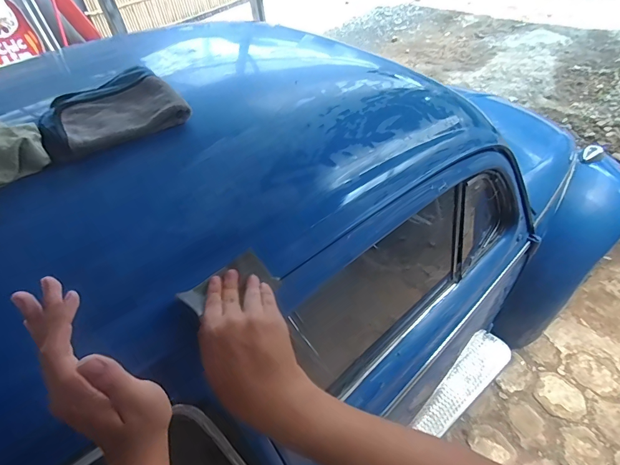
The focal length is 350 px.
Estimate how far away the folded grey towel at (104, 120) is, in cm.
53.7
